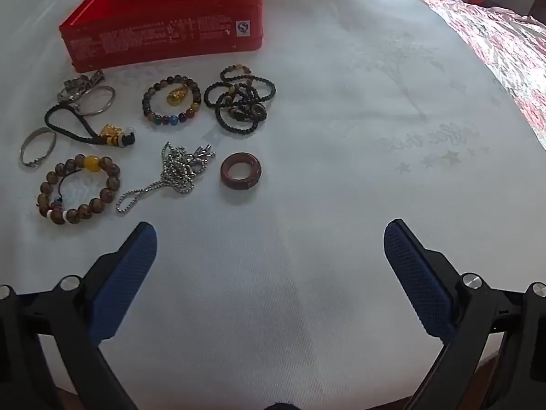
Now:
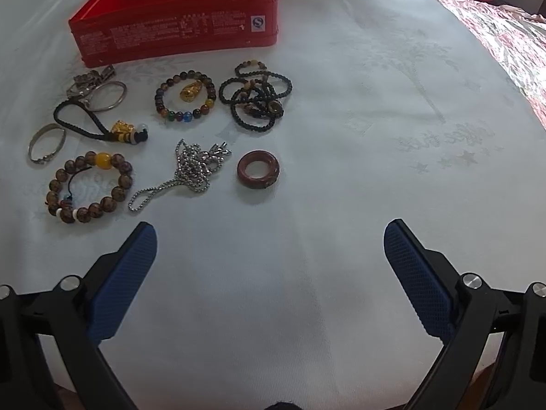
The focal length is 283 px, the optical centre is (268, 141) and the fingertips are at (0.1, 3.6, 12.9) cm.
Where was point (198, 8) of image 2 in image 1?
[184, 13]
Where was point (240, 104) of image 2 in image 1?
[225, 107]
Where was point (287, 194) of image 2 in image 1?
[270, 195]
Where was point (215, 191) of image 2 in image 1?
[199, 193]
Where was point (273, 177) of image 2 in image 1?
[255, 178]
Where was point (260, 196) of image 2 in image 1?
[243, 197]
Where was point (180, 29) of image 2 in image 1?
[167, 34]
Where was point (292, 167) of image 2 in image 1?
[275, 168]
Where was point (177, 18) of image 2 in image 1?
[164, 23]
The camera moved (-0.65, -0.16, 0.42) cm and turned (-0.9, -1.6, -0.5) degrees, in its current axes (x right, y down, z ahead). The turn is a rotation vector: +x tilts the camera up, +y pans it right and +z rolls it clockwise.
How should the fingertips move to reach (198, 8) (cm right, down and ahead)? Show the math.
In image 1: (184, 13)
Lens distortion: too large to triangulate
Depth by eye ≈ 26.2 cm
Right of the camera ≈ -7.3 cm
Down from the camera ≈ -13.7 cm
Offset = (right, down, depth) − fingertips = (-7.3, -13.7, 26.2) − (0.1, 3.6, 12.9) = (-7.4, -17.3, 13.3) cm
Would closing now pinch that exact spot? no
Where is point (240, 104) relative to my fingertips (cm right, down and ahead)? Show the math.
In image 1: (225, 107)
Lens distortion: small
Without the rotation = (225, 107) rotated by (0.9, 1.6, 0.5) degrees = (233, 102)
Disparity in x = 233 − 240 = -7 px, too small to triangulate
Depth by eye ≈ 24.7 cm
Right of the camera = (x − centre x) × depth / focal length = (240 − 268) × 24.7 / 283 = -2.4 cm
Down from the camera = (y − centre y) × depth / focal length = (104 − 141) × 24.7 / 283 = -3.2 cm
Offset = (right, down, depth) − fingertips = (-2.4, -3.2, 24.7) − (0.1, 3.6, 12.9) = (-2.5, -6.8, 11.8) cm
Would closing now pinch that exact spot? no
